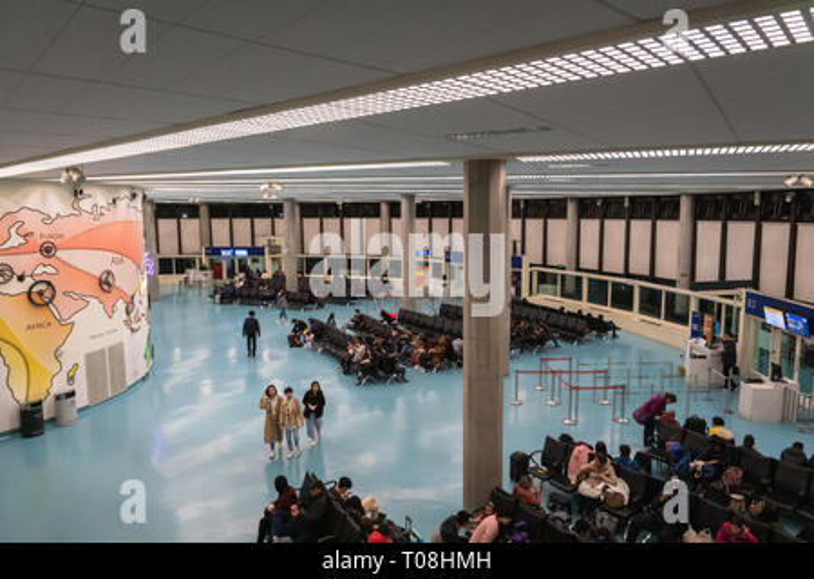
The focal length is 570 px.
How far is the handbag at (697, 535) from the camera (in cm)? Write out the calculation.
Edge pixels: (682, 537), (713, 537)
Physical span ≈ 34.7 cm
Span in pixels = 713 - 682 = 31 px
Depth = focal length · physical span / span in pixels = 570 · 34.7 / 31 = 638.0 cm
